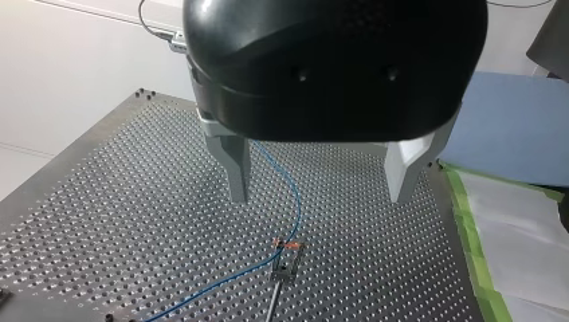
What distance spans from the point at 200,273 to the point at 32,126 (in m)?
1.53

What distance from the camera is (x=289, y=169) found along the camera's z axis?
0.90m

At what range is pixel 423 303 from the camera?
64.5 cm

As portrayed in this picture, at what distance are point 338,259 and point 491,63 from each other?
1142 mm

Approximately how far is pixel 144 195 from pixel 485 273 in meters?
0.63

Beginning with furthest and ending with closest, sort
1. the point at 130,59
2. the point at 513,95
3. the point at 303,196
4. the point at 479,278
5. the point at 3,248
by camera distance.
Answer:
the point at 130,59 → the point at 513,95 → the point at 303,196 → the point at 479,278 → the point at 3,248

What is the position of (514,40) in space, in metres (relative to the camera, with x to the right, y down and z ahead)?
(0.780, -0.460, 1.416)

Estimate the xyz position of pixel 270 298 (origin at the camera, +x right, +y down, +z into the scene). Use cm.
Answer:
(-2.7, 18.2, 59.5)

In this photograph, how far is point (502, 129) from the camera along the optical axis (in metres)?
1.15

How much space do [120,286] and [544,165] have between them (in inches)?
42.59

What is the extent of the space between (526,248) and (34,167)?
1.86 m

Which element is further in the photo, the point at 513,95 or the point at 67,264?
the point at 513,95

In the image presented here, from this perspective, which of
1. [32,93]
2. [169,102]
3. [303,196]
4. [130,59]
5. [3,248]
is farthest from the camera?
[32,93]

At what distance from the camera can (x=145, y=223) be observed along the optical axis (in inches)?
26.45

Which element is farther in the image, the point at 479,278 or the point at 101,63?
the point at 101,63

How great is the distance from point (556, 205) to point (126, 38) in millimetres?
1456

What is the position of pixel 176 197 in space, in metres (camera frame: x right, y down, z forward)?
(-0.205, 0.044, 0.742)

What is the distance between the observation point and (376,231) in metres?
0.77

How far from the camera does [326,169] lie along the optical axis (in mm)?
926

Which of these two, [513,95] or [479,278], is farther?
[513,95]

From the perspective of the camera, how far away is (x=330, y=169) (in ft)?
3.05

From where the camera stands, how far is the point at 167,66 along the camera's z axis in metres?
1.53

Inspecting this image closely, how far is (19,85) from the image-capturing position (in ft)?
5.39
